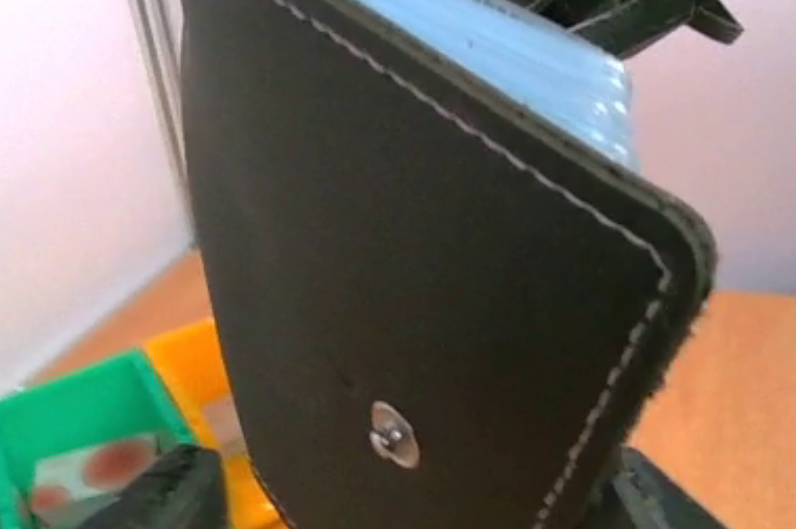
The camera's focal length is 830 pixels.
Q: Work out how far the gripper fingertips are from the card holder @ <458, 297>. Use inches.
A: About 1.1 inches.
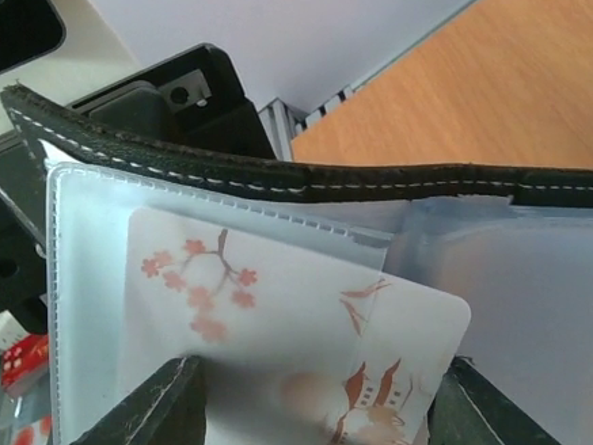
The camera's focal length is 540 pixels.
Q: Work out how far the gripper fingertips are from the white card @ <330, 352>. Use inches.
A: About 0.4 inches.
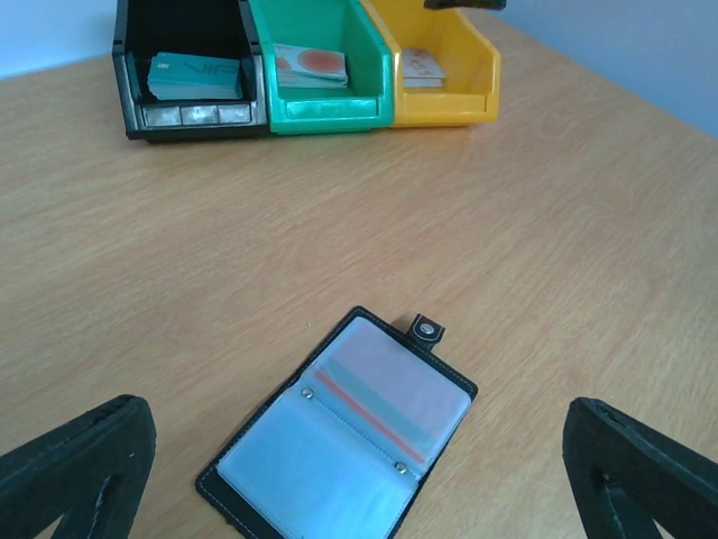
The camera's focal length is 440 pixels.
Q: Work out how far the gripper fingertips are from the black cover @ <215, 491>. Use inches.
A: About 7.3 inches.
